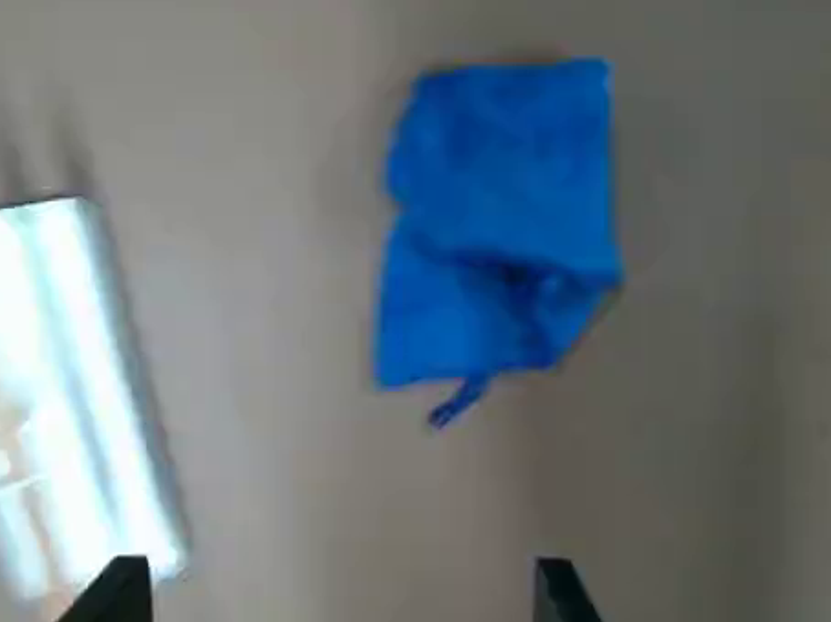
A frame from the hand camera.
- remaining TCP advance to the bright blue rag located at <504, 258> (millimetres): 244
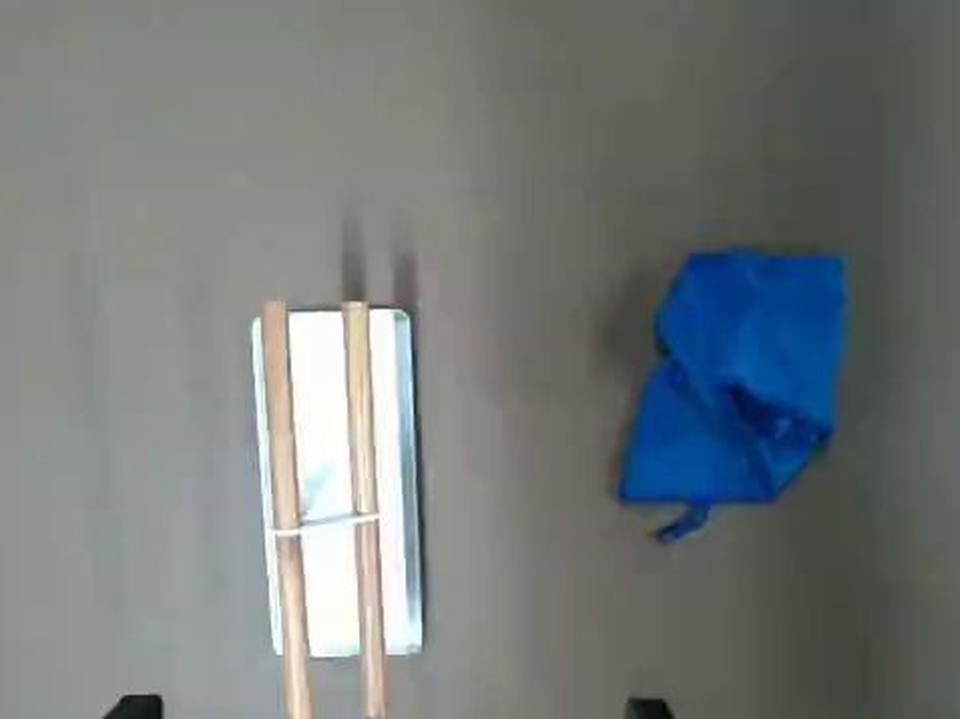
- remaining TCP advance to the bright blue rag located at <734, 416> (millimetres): 385
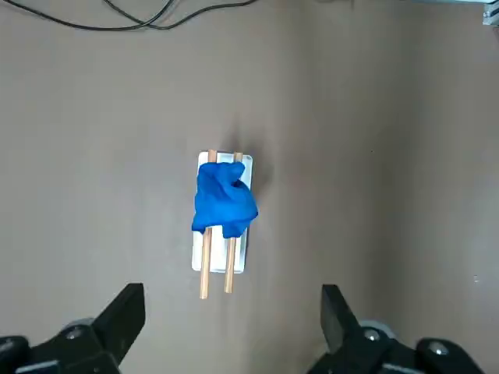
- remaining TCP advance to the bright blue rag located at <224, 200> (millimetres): 264
